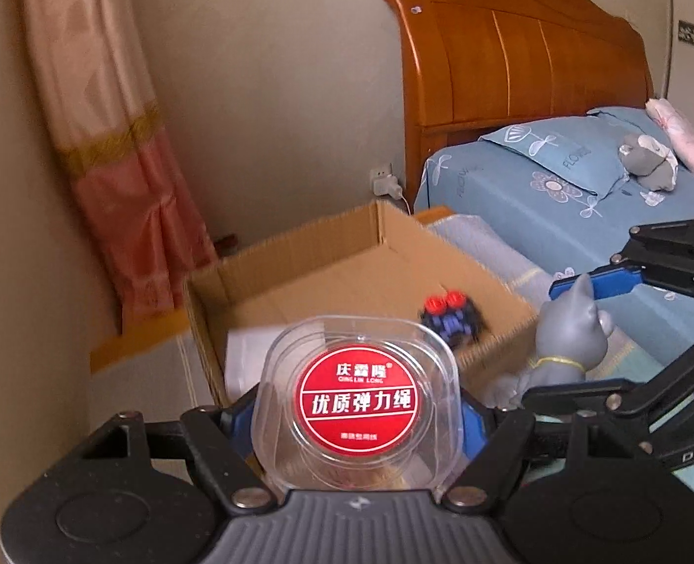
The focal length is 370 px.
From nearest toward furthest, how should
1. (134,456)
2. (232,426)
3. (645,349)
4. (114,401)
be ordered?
(134,456) < (232,426) < (114,401) < (645,349)

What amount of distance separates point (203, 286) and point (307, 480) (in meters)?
0.312

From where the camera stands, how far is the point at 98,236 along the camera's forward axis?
63.5 centimetres

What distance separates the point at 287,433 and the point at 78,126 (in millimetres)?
658

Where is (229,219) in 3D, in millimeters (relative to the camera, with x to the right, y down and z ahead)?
(-355, -192, 1064)

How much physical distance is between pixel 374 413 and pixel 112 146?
657 mm

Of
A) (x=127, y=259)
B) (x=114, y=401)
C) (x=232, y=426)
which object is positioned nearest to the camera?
(x=232, y=426)

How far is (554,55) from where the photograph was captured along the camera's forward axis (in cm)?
102.8

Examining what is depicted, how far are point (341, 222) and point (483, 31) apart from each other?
38.15 inches

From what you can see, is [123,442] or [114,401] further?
[114,401]

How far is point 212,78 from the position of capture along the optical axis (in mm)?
820

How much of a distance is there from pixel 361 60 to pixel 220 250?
711 millimetres

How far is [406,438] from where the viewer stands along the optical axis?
0.326 feet

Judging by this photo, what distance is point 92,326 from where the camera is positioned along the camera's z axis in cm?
53.9

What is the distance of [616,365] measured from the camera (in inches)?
11.60

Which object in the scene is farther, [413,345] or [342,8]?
[342,8]

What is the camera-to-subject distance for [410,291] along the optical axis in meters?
0.389

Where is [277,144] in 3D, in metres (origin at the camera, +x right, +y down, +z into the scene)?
(-0.204, -0.403, 1.010)

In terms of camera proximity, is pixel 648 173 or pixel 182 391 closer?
pixel 182 391

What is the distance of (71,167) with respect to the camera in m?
0.508

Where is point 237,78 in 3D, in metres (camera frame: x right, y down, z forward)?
(-0.296, -0.552, 0.851)

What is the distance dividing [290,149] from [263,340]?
2.872ft

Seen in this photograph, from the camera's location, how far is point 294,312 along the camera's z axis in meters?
0.384
